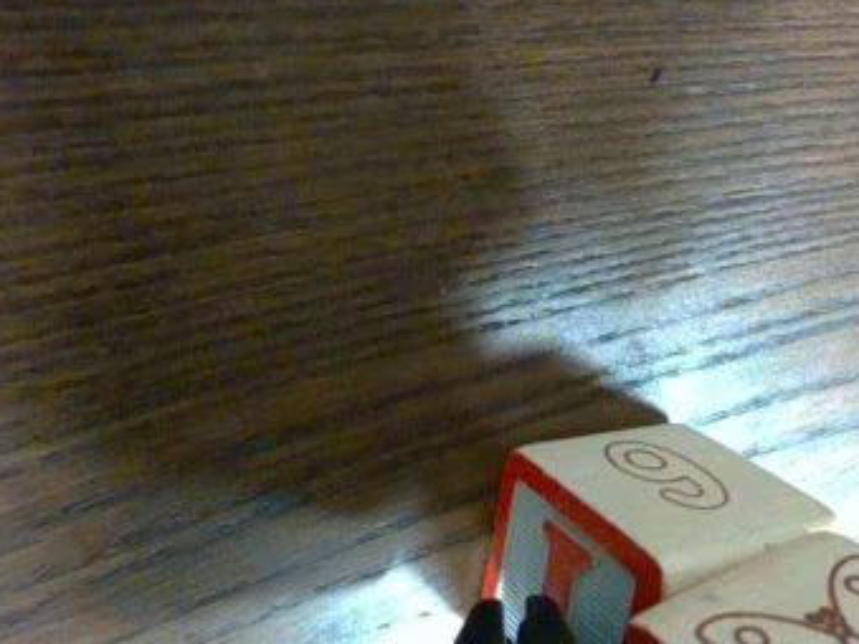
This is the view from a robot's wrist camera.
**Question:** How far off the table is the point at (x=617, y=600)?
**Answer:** Approximately 2.5 centimetres.

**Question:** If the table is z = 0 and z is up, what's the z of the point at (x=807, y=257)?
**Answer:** Approximately 0.0 centimetres.

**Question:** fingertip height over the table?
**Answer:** Approximately 1.6 centimetres.

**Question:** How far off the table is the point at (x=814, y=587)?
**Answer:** Approximately 3.7 centimetres.

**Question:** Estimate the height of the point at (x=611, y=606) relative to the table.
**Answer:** Approximately 2.4 centimetres.

